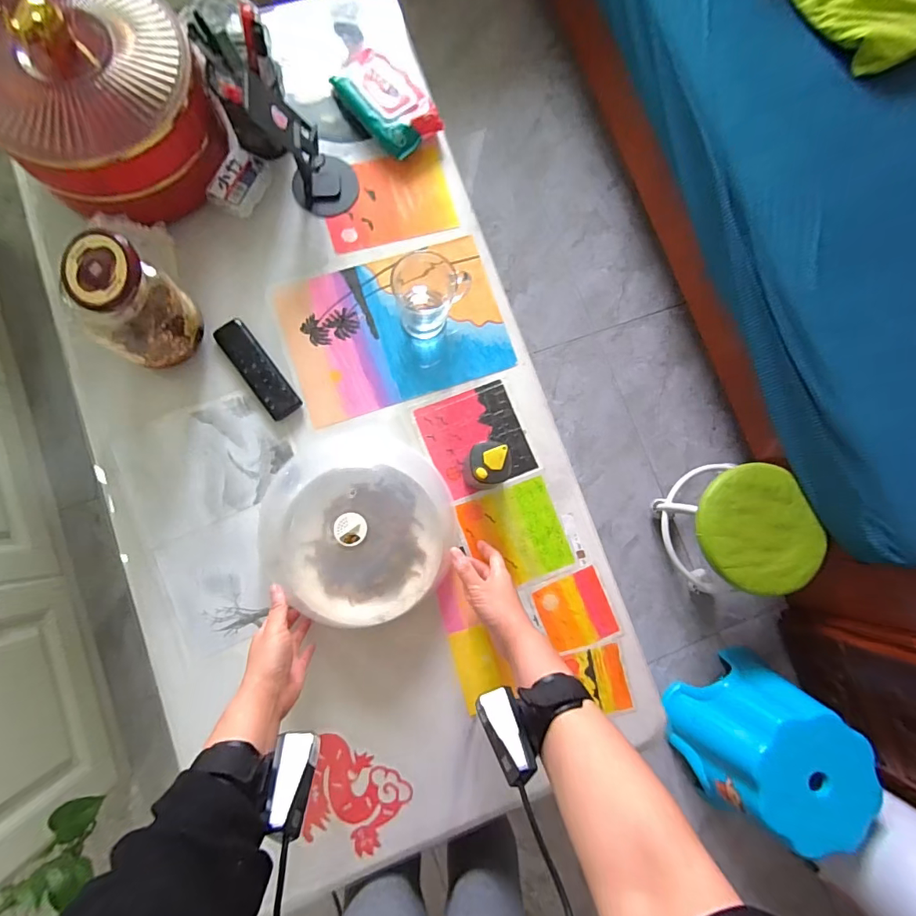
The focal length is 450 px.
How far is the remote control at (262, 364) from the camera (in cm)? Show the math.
Edges: (223, 324), (291, 415)
Actual span parallel to the image plane: about 15.3 cm
Apparent span = sqrt((291 - 223)^2 + (415 - 324)^2) = 114 px
Depth = focal length * actual span / apparent span = 450 * 15.3 / 114 = 60.4 cm
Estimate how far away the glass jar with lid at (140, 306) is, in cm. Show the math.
Edges: (69, 242), (187, 360)
Actual span parallel to the image plane: about 19.8 cm
Apparent span = sqrt((187 - 69)^2 + (360 - 242)^2) = 167 px
Depth = focal length * actual span / apparent span = 450 * 19.8 / 167 = 53.4 cm
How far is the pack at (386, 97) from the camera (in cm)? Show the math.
Edges: (351, 55), (434, 136)
Actual span parallel to the image plane: about 17.0 cm
Apparent span = sqrt((434 - 351)^2 + (136 - 55)^2) = 116 px
Depth = focal length * actual span / apparent span = 450 * 17.0 / 116 = 65.9 cm
